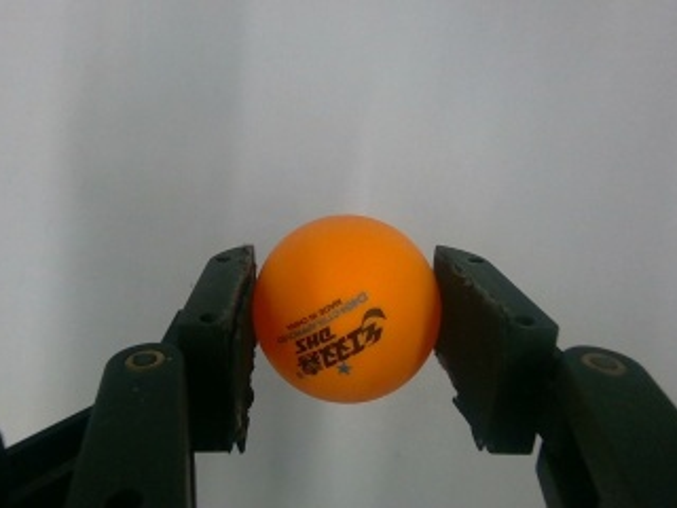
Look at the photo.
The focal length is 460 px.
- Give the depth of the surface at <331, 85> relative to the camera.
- approx. 17.9 centimetres
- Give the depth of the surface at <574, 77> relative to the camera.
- approx. 17.6 centimetres
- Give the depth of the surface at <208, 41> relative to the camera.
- approx. 17.9 centimetres
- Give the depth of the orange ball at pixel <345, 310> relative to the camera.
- approx. 7.3 centimetres
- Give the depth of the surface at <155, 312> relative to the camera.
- approx. 18.6 centimetres
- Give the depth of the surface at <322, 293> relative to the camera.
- approx. 7.4 centimetres
